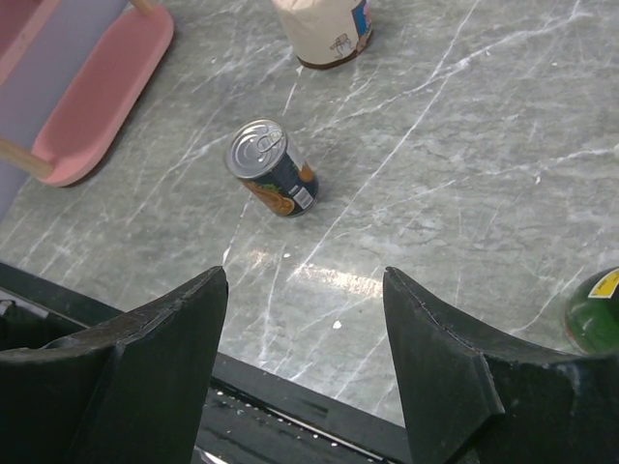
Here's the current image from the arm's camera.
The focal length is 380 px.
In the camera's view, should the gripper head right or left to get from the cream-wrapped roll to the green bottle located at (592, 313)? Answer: right
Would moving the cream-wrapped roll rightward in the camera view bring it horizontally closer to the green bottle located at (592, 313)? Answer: yes
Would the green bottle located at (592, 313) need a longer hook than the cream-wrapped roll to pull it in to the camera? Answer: no
